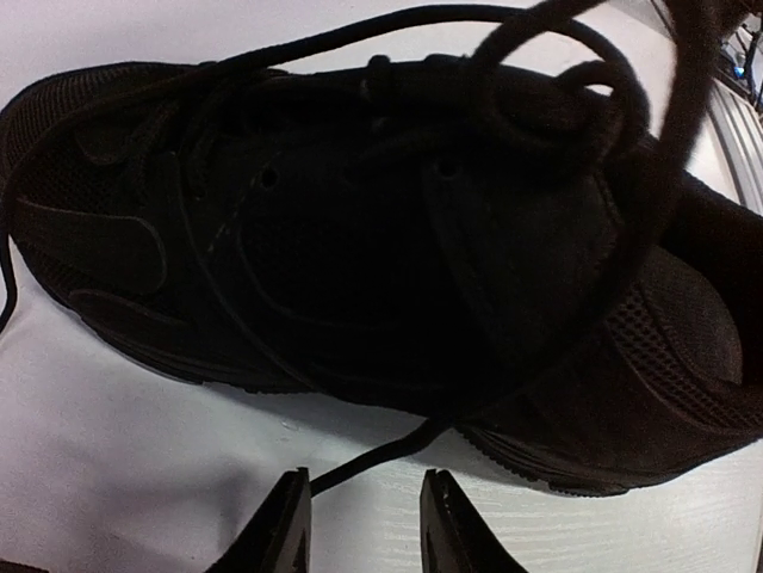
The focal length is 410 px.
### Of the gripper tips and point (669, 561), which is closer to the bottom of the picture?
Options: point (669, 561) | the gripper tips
point (669, 561)

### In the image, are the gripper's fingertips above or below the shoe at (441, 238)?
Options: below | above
below

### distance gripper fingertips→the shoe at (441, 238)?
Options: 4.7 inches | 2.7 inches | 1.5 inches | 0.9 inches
2.7 inches

